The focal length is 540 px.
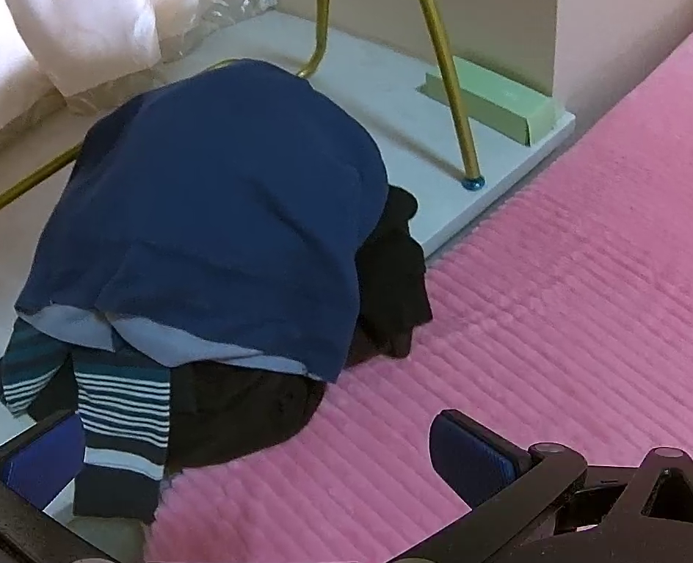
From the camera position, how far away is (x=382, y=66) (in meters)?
0.81

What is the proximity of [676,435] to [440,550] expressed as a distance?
382mm

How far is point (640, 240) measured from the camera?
47.8 cm

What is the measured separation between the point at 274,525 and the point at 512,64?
2.036 ft

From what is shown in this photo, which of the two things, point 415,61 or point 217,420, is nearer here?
point 217,420

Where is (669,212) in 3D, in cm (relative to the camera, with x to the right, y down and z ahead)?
(33.8, -6.9, 49.1)

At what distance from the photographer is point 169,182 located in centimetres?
44.2

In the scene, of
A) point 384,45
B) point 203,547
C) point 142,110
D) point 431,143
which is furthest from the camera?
point 384,45

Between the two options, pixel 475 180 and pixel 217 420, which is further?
pixel 475 180

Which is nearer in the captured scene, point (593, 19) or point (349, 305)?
point (349, 305)

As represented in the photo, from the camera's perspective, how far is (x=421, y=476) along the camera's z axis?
1.256 ft

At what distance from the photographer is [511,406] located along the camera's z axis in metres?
0.40

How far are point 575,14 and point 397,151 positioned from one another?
0.984 ft

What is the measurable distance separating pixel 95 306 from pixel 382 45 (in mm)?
664

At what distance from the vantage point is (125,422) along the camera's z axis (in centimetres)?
43.0

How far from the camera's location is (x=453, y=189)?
1.990 feet

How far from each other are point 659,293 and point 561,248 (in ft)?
0.35

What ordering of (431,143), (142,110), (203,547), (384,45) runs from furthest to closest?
(384,45)
(431,143)
(142,110)
(203,547)

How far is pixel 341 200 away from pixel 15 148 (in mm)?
720

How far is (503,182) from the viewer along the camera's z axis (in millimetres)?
609

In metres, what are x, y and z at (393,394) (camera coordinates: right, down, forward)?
(0.039, 0.089, 0.428)

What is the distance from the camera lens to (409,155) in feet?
2.15

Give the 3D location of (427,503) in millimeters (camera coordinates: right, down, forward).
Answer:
(63, 158, 368)
